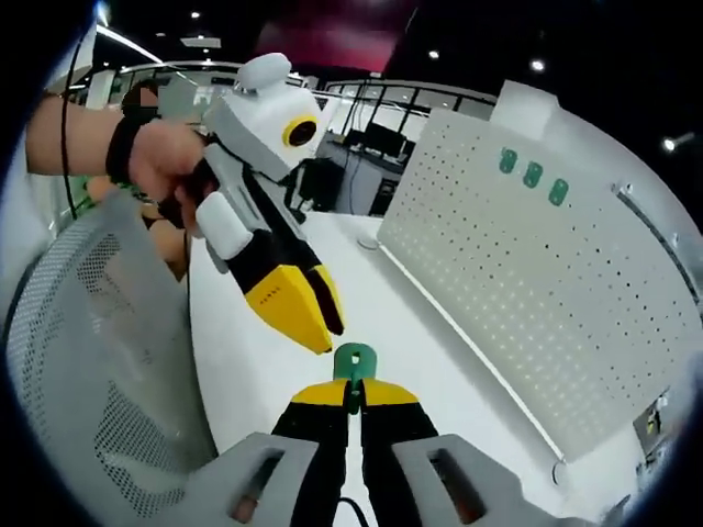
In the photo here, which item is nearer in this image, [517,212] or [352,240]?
[517,212]

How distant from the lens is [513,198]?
303mm

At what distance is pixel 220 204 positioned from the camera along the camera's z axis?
0.326ft

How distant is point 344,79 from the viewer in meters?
4.624

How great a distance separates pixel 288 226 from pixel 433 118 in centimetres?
44.5

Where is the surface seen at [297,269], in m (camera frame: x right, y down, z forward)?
(-0.030, -0.001, 0.120)

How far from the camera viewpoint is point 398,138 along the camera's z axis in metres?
2.618

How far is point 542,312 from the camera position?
0.276 metres

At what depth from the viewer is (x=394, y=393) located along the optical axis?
8.9 cm

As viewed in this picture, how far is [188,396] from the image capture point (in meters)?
0.169

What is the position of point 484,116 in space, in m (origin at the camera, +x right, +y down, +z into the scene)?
(2.017, -2.411, 2.591)

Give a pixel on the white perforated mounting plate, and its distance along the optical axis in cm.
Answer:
[527,275], 29.6 cm

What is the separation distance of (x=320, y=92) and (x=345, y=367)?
858 mm

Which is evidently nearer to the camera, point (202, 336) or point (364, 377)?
point (364, 377)

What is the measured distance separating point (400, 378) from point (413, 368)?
31 mm

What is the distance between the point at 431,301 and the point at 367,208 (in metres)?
1.961

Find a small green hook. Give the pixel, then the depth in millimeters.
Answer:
(354, 359), 129 millimeters

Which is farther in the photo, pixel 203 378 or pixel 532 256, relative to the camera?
pixel 532 256

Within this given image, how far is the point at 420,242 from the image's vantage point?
1.568ft
